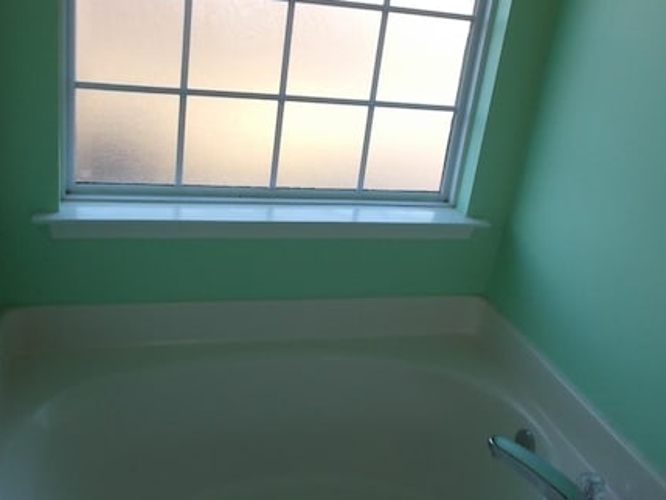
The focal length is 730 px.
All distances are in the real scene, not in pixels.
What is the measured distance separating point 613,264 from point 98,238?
1.17m

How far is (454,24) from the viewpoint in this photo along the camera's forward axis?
1866mm

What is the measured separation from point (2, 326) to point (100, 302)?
0.22 metres

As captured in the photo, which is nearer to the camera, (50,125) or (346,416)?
(50,125)

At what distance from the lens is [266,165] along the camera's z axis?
188 centimetres

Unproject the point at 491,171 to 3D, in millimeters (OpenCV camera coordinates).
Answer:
(422, -209, 1922)

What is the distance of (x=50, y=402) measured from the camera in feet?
5.31

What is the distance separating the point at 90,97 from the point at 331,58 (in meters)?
0.59

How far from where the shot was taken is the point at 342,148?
1922 mm

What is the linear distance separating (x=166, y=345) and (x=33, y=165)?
1.82 feet

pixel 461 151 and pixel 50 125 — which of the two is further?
pixel 461 151

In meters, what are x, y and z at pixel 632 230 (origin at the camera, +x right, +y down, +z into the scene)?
(0.62, -0.04, 1.49)

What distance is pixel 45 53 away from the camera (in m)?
1.53

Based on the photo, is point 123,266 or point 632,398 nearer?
point 632,398

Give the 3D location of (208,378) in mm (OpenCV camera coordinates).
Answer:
(-310, 320, 1834)

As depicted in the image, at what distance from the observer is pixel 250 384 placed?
1875mm

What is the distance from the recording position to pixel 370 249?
192 cm

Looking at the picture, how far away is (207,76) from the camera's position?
5.72 feet

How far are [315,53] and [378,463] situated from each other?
3.59ft

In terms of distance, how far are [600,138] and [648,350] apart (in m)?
0.48

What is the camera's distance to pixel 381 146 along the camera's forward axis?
1.95 meters
